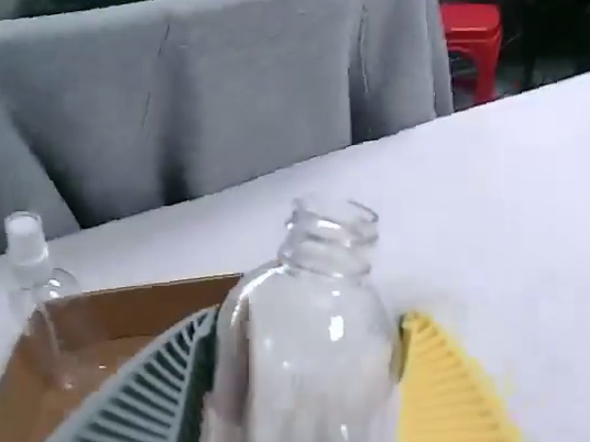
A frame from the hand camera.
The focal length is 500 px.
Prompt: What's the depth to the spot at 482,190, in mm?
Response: Its depth is about 501 mm.

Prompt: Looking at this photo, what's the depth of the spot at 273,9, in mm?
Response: Close to 499 mm.

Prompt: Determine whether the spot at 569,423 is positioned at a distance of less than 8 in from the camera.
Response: no

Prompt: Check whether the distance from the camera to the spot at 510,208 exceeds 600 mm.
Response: no

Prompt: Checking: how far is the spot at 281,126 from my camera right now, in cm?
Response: Roughly 58.1 cm.

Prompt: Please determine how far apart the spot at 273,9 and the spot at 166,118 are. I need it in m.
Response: I'd say 0.159 m.

